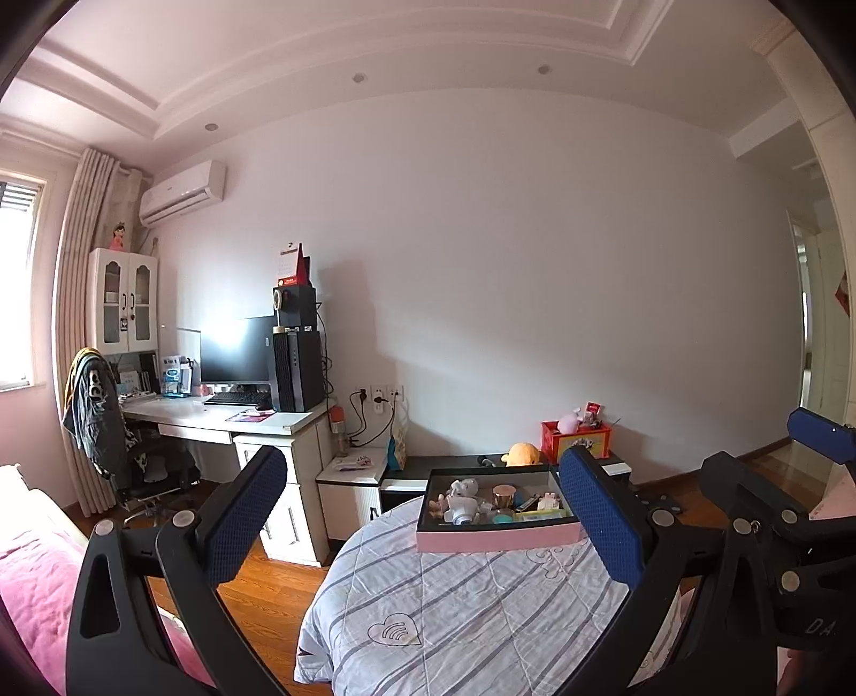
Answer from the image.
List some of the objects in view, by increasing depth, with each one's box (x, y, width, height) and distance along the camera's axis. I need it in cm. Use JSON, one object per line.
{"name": "pink box", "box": [416, 465, 169, 88], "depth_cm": 48.3}
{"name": "white plush toy", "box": [448, 478, 31, 19], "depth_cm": 63.2}
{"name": "orange plush toy", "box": [501, 443, 39, 24], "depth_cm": 137.2}
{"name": "black computer tower", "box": [269, 326, 56, 86], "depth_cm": 139.4}
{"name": "red box", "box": [540, 421, 72, 43], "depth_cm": 143.2}
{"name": "black speaker", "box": [272, 285, 45, 44], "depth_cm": 143.3}
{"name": "white air conditioner", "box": [140, 161, 86, 66], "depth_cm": 157.4}
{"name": "black computer monitor", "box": [200, 315, 76, 69], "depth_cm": 161.1}
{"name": "black keyboard", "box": [205, 392, 65, 14], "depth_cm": 161.9}

